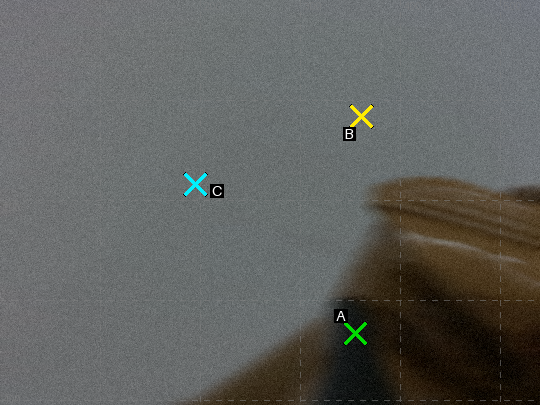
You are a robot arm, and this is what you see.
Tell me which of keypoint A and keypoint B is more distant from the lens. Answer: Keypoint B
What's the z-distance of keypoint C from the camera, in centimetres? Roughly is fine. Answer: 27 cm
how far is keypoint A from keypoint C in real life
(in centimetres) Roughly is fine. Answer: 19 cm
